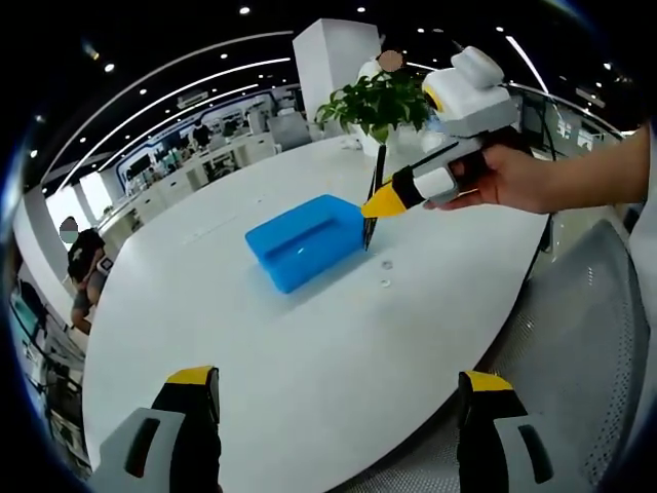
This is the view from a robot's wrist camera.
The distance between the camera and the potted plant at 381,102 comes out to 50 centimeters.
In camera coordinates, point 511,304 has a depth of 22 centimeters.
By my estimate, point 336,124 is 213 centimeters from the camera.
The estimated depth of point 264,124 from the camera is 245 centimeters.
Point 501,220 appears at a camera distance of 35 centimeters.
